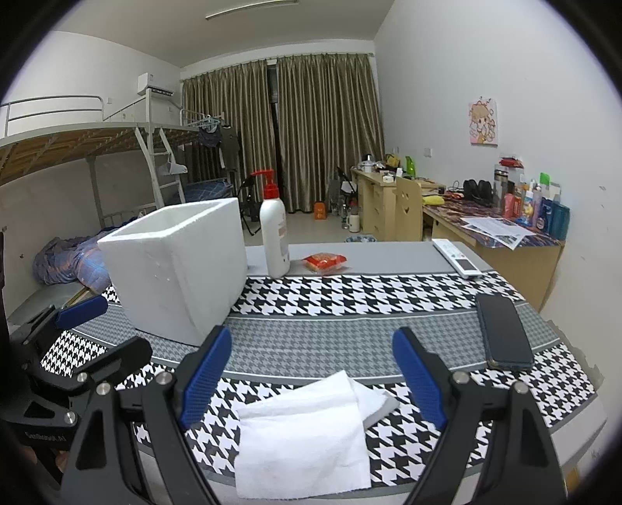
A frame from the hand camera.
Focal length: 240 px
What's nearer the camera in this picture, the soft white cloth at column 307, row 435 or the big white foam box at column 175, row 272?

The soft white cloth

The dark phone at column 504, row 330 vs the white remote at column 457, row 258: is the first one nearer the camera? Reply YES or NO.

YES

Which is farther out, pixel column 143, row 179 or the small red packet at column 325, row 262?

Pixel column 143, row 179

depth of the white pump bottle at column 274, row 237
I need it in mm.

416 millimeters

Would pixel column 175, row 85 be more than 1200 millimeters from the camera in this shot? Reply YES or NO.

YES

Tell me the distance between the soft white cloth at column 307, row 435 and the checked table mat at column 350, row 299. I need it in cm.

23.6 centimeters

